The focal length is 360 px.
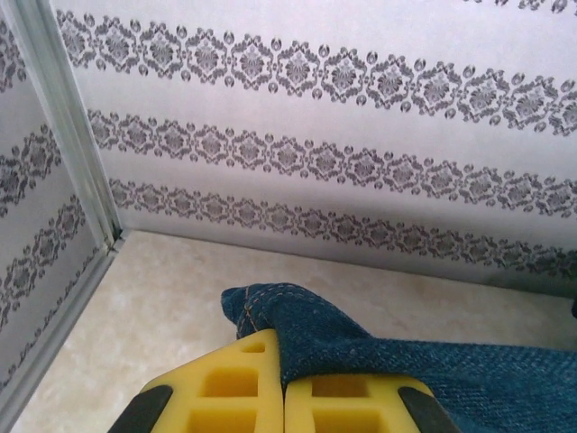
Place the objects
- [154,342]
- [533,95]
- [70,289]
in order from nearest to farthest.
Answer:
1. [533,95]
2. [154,342]
3. [70,289]

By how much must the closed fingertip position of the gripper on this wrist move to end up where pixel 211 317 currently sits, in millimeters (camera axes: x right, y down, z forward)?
(-115, 122, 474)

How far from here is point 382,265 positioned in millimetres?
685

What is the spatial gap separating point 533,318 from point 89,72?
2.677ft

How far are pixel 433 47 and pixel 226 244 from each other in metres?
0.462

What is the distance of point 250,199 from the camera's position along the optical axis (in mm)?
617

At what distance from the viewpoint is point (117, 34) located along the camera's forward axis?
17.79 inches

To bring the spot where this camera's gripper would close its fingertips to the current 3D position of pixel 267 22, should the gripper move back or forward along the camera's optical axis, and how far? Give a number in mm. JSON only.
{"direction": "forward", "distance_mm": 328}

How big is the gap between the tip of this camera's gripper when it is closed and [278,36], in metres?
0.424

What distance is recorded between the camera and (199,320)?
560 millimetres

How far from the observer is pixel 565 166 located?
49.6 cm

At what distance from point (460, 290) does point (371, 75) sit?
428mm

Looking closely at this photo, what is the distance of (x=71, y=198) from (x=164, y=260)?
0.603 feet

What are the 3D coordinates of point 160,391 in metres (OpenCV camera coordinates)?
(-0.021, 0.030, 0.062)

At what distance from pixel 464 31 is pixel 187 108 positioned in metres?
0.367

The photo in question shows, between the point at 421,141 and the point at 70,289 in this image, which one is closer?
the point at 421,141

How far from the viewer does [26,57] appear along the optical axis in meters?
0.448

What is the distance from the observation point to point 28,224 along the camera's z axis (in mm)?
504

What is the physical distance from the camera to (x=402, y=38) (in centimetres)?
41.5

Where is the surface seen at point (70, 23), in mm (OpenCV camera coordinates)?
(-271, -250, 449)

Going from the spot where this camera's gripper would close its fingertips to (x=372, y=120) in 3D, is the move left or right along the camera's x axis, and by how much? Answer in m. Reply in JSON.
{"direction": "right", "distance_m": 0.124}

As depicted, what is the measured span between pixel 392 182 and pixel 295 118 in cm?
18.4

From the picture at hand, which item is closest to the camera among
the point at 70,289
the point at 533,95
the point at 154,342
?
the point at 533,95

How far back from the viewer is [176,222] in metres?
0.675

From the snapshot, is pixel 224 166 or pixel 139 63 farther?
pixel 224 166

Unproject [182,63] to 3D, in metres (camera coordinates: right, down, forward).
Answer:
(-0.133, -0.207, 0.468)

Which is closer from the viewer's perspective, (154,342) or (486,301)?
(154,342)
